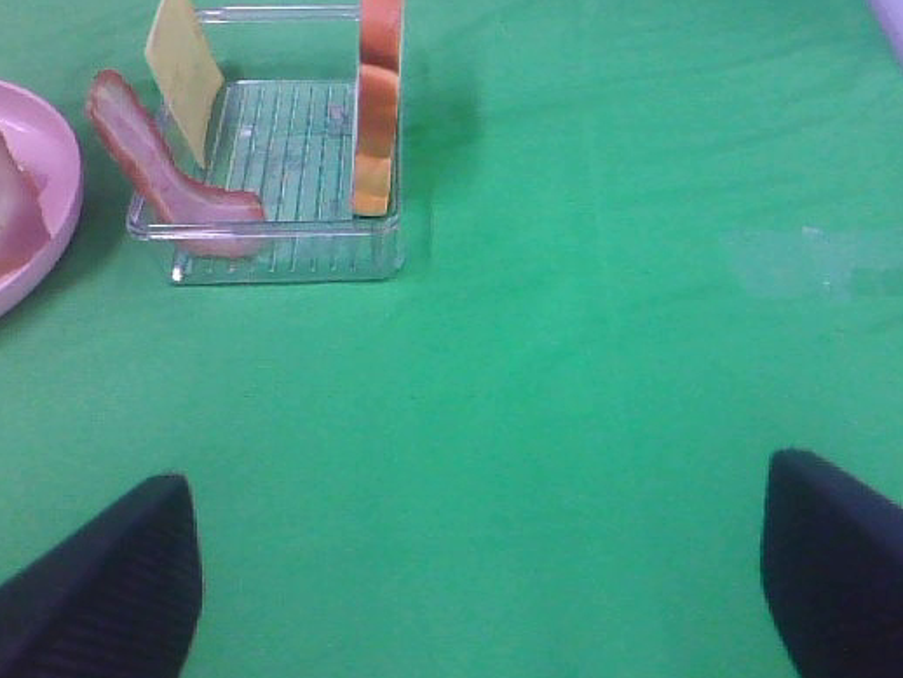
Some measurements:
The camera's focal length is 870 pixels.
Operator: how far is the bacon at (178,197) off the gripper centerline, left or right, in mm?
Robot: 141 mm to the left
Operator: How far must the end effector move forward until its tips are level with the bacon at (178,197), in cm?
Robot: 34.0 cm
